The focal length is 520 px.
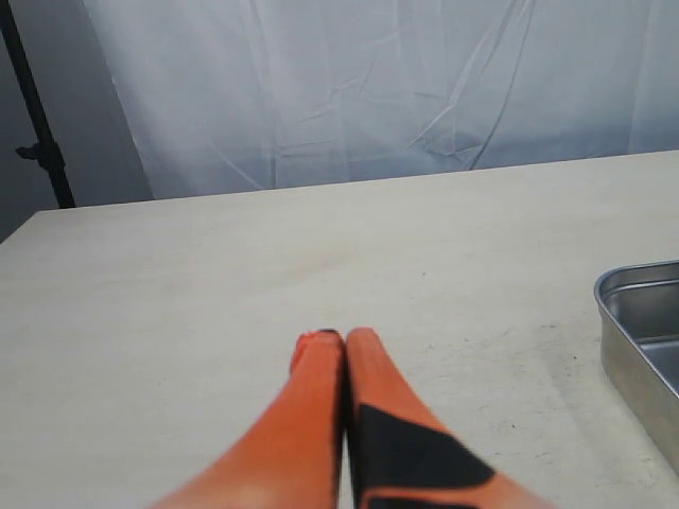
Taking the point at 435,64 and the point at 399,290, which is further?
the point at 435,64

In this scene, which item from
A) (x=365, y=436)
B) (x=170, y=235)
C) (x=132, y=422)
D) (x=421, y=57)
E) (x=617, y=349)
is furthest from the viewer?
(x=421, y=57)

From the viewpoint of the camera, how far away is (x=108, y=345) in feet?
1.440

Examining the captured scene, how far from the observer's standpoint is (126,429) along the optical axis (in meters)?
0.358

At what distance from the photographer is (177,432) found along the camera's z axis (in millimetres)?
352

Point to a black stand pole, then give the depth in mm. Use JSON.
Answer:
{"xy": [32, 106], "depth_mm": 692}

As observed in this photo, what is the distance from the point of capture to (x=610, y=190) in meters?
0.595

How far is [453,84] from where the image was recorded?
688mm

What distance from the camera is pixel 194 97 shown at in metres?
0.703

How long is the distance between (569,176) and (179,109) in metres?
0.509

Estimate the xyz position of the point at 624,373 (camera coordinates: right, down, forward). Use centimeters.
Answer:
(17.6, 8.8, 32.3)

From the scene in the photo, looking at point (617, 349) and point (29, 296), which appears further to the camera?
point (29, 296)

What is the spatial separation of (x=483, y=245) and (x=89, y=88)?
55.2 cm

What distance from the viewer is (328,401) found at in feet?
0.280

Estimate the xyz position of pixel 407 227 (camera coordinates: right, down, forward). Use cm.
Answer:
(7.6, -0.4, 56.1)

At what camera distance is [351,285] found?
477 millimetres

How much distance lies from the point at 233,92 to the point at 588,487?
590 mm

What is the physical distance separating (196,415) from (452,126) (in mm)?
511
